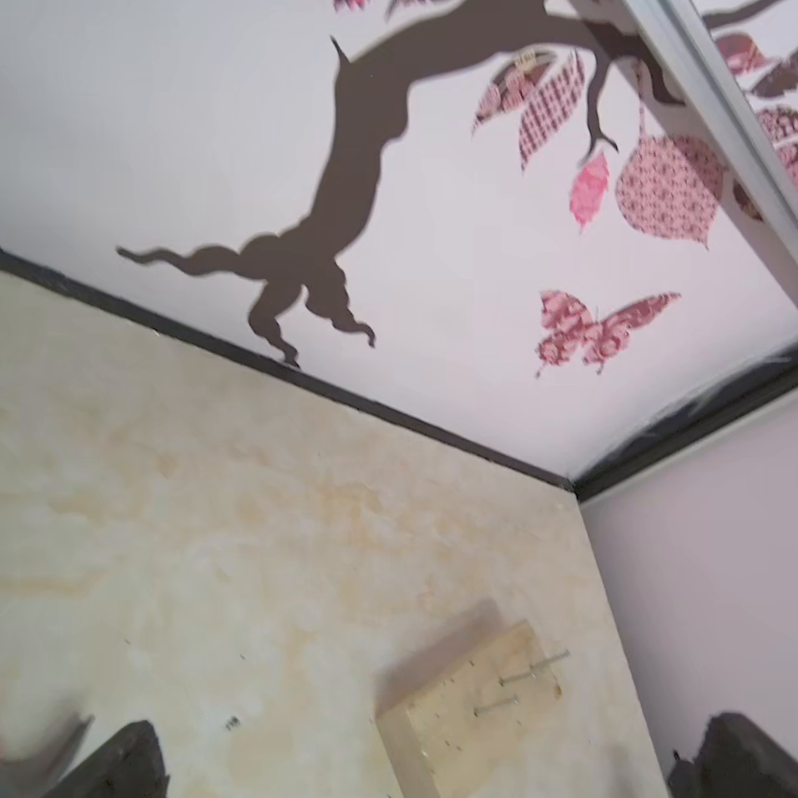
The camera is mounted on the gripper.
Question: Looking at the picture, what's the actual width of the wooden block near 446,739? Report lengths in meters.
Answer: 0.087 m

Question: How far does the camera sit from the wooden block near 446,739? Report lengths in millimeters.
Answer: It's 447 mm away.

